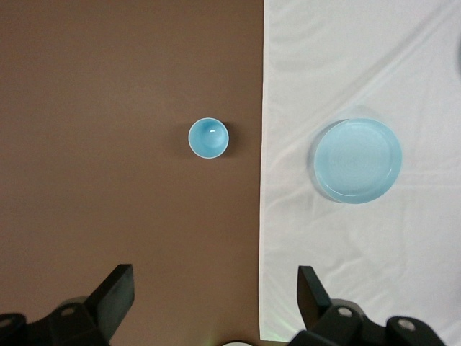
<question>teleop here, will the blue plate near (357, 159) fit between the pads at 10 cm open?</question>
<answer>Nope.</answer>
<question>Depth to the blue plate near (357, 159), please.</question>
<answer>Around 59.7 cm.</answer>
